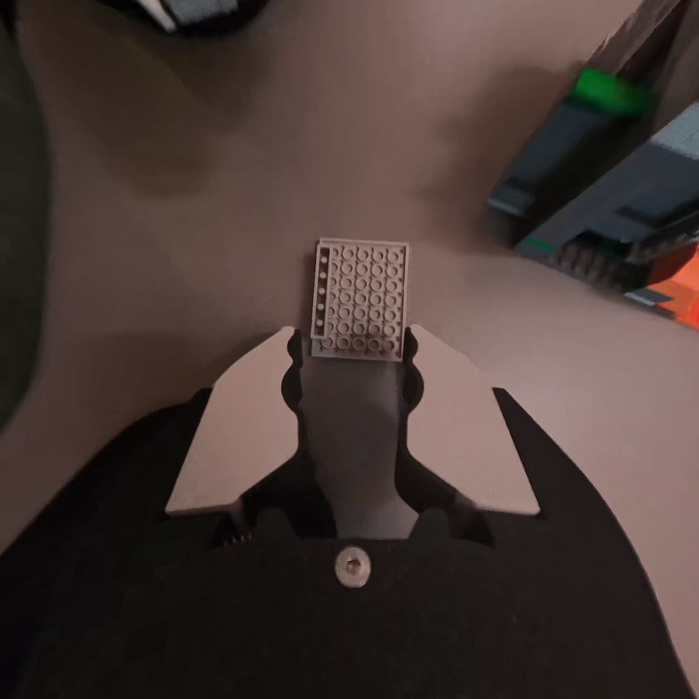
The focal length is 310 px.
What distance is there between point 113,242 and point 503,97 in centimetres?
23.8

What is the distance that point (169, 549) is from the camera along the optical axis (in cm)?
5.6

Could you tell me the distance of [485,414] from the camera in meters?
0.083

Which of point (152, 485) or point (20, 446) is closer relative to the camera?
point (152, 485)

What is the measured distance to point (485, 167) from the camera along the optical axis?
6.95 inches

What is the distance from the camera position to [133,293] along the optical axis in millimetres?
168

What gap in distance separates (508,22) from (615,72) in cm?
9.1

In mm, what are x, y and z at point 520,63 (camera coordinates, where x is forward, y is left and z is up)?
(183, -103, 171)

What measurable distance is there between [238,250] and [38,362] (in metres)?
0.118

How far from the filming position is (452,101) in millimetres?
181

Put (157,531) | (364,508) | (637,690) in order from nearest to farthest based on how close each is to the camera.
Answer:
(637,690)
(157,531)
(364,508)

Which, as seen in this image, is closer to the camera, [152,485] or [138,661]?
[138,661]

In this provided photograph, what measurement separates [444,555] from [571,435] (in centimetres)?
15.1

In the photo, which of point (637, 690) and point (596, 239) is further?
point (596, 239)

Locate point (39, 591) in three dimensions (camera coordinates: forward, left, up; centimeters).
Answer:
(13.3, 13.2, -10.3)

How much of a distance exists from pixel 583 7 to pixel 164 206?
279 mm

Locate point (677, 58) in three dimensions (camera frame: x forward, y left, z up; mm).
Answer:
(96, -104, 92)

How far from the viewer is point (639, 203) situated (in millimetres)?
144

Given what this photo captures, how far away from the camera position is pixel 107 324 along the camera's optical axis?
0.546 feet

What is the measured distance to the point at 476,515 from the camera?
0.061 metres

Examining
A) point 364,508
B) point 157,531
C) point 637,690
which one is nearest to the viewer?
point 637,690

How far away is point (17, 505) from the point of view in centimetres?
15.6

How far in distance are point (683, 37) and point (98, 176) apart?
259 mm
